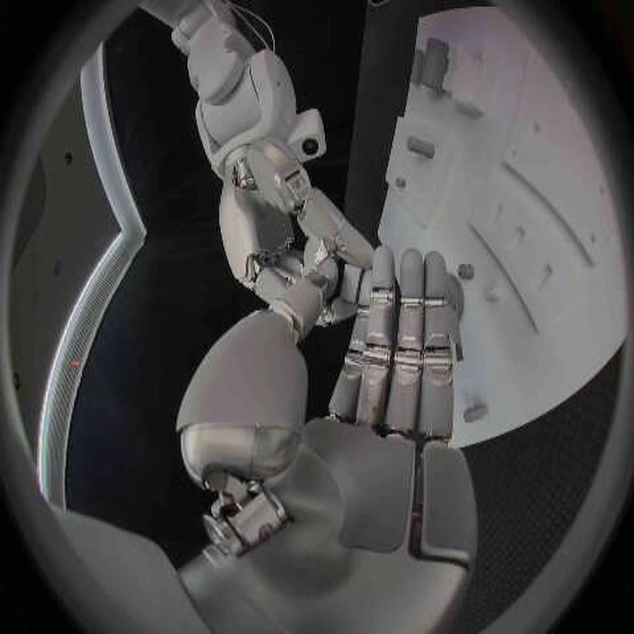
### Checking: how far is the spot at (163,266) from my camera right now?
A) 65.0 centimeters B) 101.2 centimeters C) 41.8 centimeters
B) 101.2 centimeters

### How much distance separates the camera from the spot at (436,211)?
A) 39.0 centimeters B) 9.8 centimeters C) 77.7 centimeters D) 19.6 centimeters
D) 19.6 centimeters

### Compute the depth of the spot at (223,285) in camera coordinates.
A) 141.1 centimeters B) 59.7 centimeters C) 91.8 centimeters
C) 91.8 centimeters

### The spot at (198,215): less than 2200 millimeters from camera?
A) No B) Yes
B) Yes

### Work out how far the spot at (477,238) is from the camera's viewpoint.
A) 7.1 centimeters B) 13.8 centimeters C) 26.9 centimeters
B) 13.8 centimeters

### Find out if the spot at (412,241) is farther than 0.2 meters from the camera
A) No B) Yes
B) Yes

